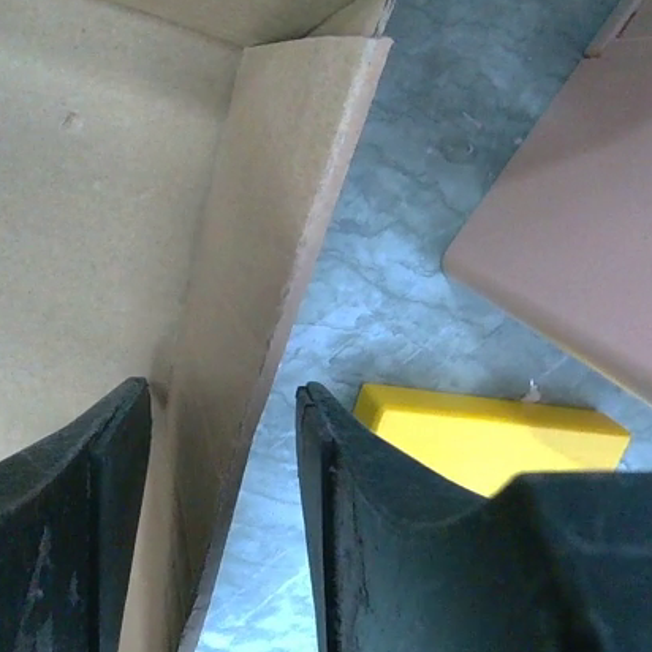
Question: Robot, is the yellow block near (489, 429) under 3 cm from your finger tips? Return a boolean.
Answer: False

